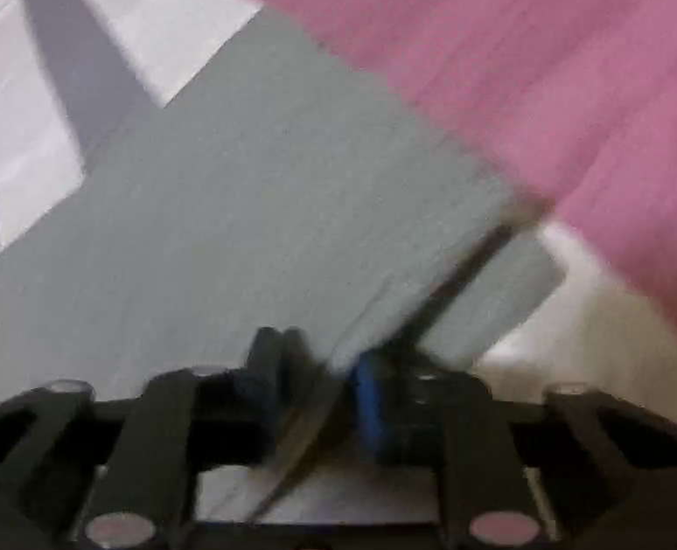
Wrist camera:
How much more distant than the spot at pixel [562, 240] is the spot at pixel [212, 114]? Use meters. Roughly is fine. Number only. 0.09
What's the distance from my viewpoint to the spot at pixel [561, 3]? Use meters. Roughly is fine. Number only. 0.20
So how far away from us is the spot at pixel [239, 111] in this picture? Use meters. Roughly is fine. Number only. 0.24
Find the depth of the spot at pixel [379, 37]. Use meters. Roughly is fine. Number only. 0.23
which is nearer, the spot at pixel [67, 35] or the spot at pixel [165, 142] spot at pixel [165, 142]
